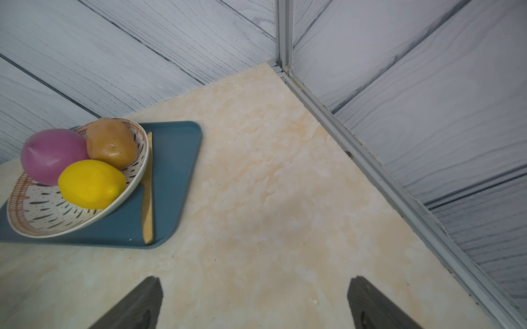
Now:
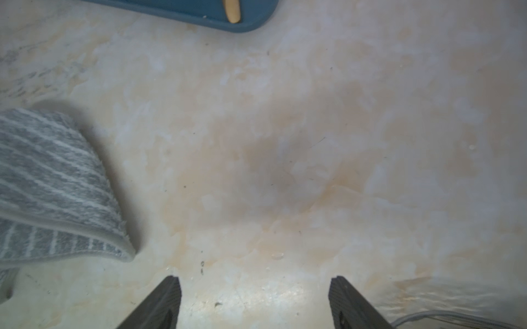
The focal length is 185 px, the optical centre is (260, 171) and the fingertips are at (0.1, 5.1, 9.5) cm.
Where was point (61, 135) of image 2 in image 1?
out of view
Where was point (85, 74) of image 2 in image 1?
[25, 302]
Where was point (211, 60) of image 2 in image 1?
[132, 269]
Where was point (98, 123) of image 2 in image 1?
out of view
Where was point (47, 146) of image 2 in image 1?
out of view
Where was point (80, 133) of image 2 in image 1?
out of view
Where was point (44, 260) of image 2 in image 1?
out of view
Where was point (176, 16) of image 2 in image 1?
[108, 245]
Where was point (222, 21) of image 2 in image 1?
[140, 245]
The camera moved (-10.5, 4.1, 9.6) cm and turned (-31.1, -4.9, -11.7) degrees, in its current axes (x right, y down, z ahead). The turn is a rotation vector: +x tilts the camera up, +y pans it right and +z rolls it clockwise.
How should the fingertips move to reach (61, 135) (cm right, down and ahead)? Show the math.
In image 1: out of view, so can't triangulate
Estimated depth ~ 17.1 cm
Right of the camera ~ -18.5 cm
Down from the camera ~ -3.2 cm
Offset = (right, down, depth) - fingertips = (-18.5, -3.2, 17.1) - (0.1, 5.1, 9.5) = (-18.6, -8.3, 7.6) cm
Between the fingers? no
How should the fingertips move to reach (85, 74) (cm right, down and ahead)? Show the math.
In image 1: (25, 302)
Lens distortion: small, but non-square pixels can throw off triangulation
Estimated depth ~ 19.0 cm
Right of the camera ~ -18.0 cm
Down from the camera ~ -9.4 cm
Offset = (right, down, depth) - fingertips = (-18.0, -9.4, 19.0) - (0.1, 5.1, 9.5) = (-18.1, -14.5, 9.5) cm
Between the fingers? no
